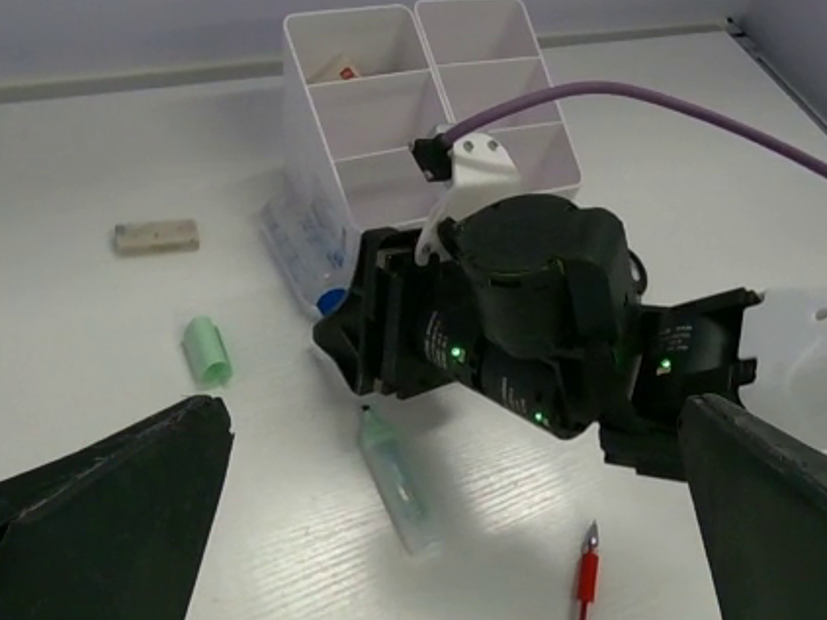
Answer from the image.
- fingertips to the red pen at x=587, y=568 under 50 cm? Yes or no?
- Yes.
